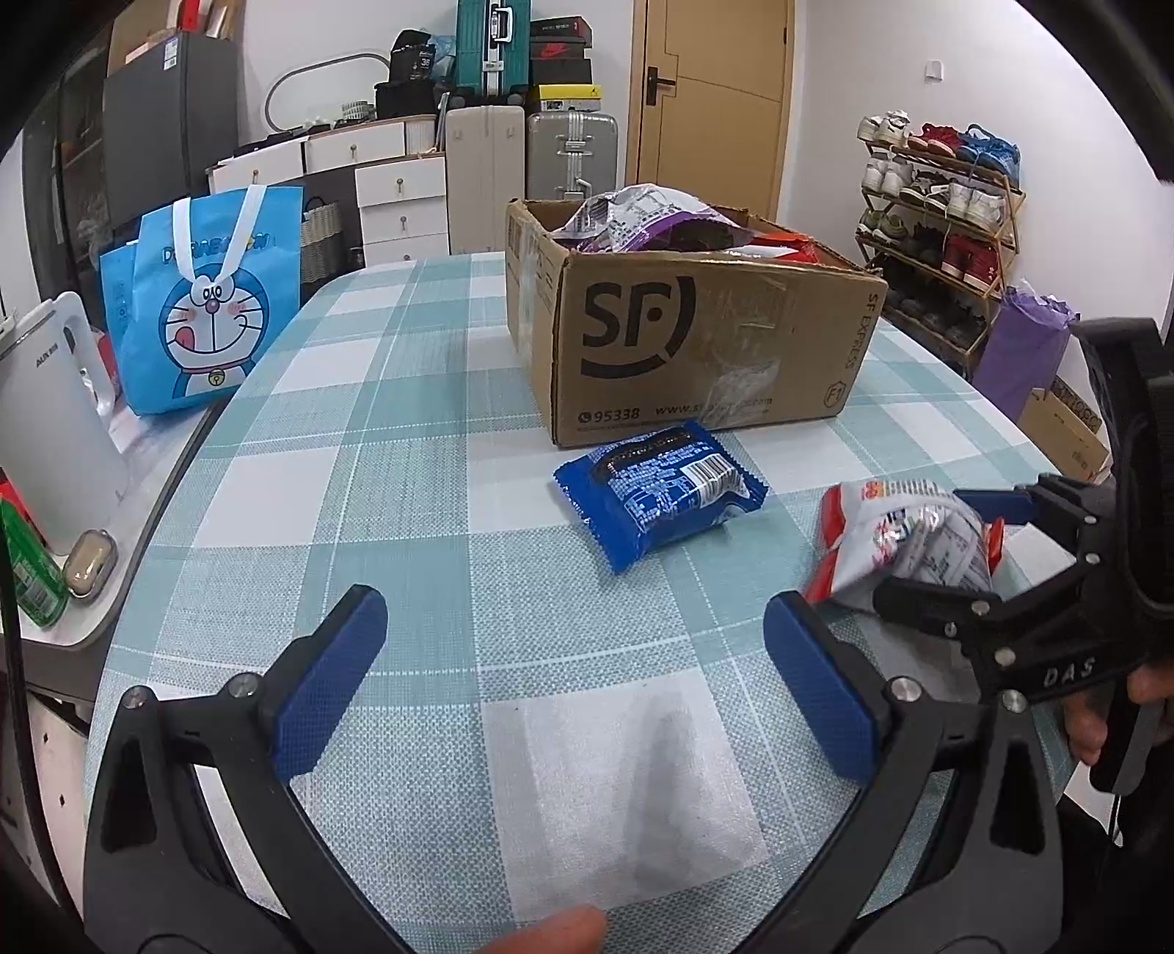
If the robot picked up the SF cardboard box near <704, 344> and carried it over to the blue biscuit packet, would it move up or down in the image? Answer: down
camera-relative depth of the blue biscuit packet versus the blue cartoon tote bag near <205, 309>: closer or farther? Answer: closer
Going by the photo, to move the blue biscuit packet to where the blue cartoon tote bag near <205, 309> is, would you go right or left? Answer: left
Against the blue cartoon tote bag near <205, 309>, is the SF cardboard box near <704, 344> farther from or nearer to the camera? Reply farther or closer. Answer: closer
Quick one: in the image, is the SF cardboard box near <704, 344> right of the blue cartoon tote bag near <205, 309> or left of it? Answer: right
